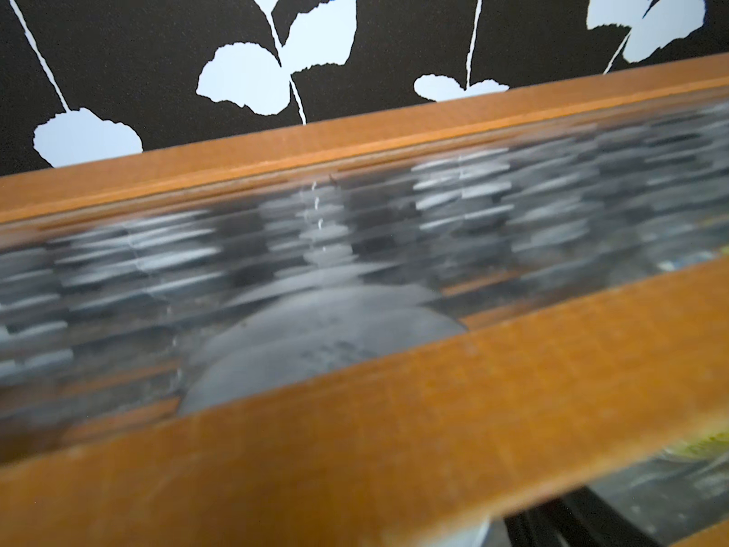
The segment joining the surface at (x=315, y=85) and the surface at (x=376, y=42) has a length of 73 mm.
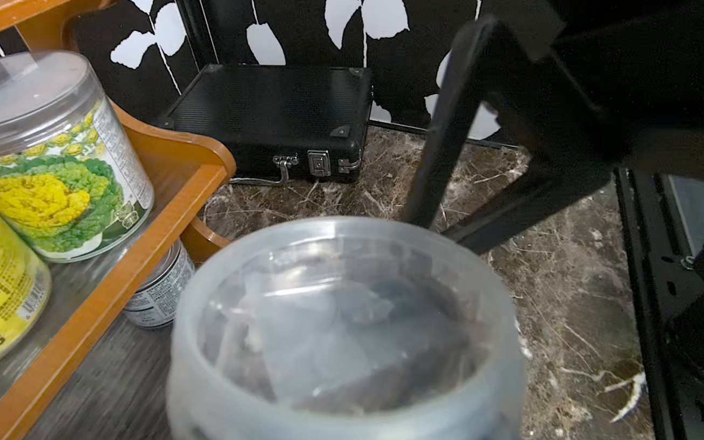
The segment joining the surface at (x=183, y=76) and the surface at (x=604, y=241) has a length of 729 mm.
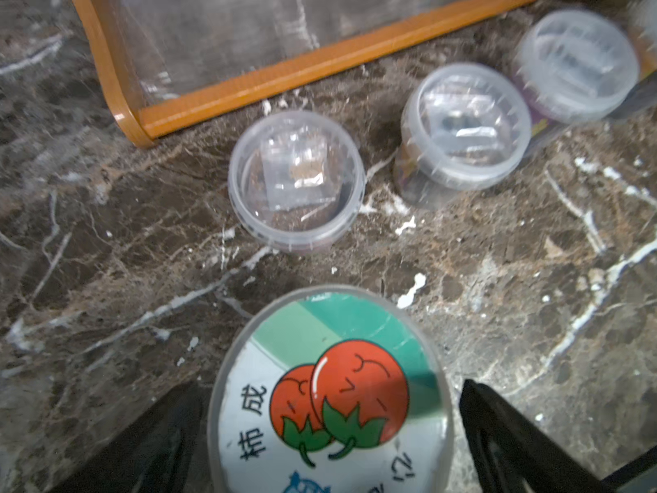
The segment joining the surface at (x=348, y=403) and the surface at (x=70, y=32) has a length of 340 mm.
